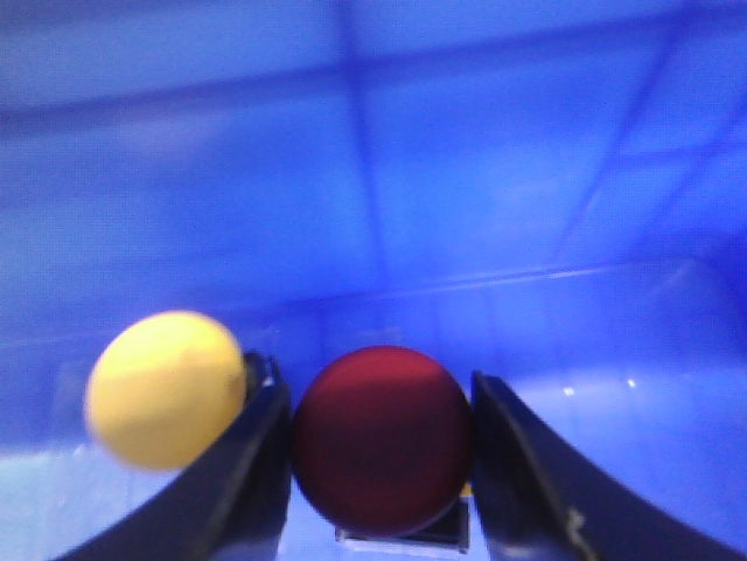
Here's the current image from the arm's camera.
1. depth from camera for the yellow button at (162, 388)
13.5 centimeters.
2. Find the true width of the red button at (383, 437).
3.4 centimeters.
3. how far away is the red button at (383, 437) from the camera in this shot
10.7 centimeters.
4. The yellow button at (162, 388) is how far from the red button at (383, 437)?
5.9 centimeters.
